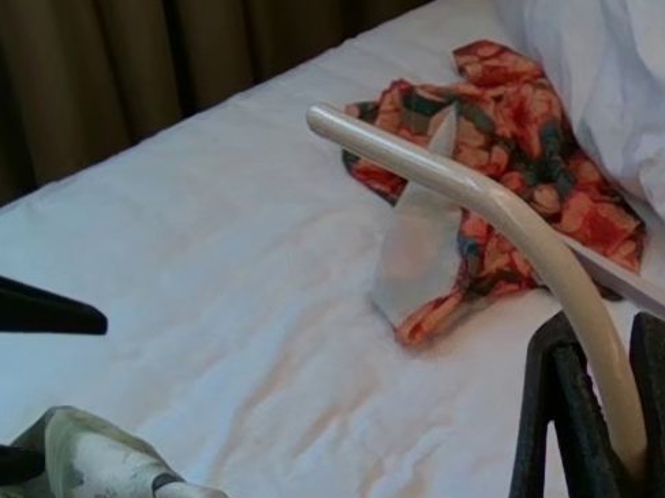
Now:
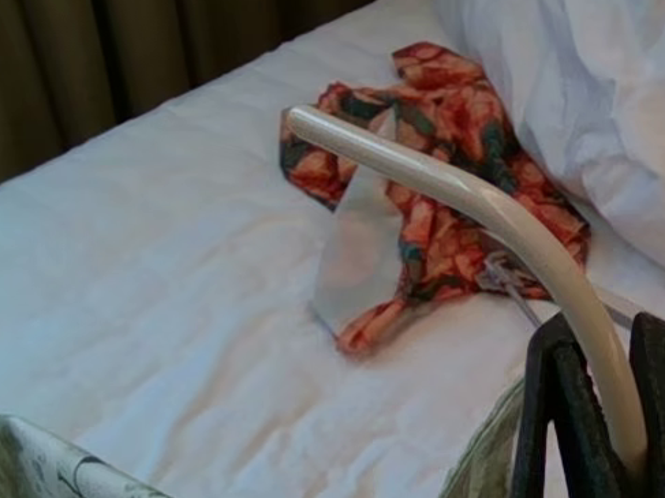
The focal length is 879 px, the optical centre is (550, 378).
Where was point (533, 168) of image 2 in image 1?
[590, 166]
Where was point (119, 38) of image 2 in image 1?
[187, 34]
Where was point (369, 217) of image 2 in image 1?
[429, 212]
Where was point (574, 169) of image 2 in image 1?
[631, 168]
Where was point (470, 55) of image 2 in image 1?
[530, 53]
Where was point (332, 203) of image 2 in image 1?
[392, 198]
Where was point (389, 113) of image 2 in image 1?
[450, 110]
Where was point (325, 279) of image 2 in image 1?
[385, 271]
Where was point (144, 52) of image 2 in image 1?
[211, 49]
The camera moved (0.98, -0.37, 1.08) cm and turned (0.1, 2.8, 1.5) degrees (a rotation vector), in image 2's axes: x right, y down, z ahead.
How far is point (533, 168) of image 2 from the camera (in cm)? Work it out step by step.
Same point in image 1: (590, 166)
Lens distortion: small
With the camera's turn undone = (590, 166) rotated by (-0.1, -2.8, -1.5) degrees = (541, 167)
Disparity in x = 541 − 533 = 8 px, too small to triangulate
Estimated depth ≈ 94.1 cm
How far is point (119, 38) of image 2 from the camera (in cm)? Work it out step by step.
Same point in image 1: (187, 34)
Lens distortion: small
With the camera's turn undone = (187, 34) rotated by (-0.1, -2.8, -1.5) degrees = (127, 39)
Disparity in x = 127 − 119 = 8 px, too small to triangulate
Estimated depth ≈ 153.9 cm
